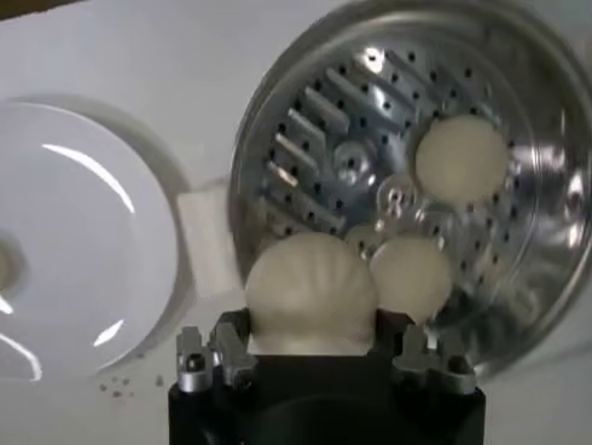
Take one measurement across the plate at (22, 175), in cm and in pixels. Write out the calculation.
Physical size ≈ 32.7 cm
Edge pixels: (40, 105), (40, 379)
Apparent size = 379 - 105 = 274 px
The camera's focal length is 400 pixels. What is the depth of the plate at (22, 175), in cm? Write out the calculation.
Distance = focal length · physical size / apparent size = 400 · 32.7 / 274 = 47.7 cm
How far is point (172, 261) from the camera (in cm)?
46.4
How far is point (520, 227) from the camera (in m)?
0.376
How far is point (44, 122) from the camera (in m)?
0.429
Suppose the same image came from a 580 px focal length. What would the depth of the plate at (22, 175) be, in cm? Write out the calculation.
Distance = focal length · physical size / apparent size = 580 · 32.7 / 274 = 69.2 cm
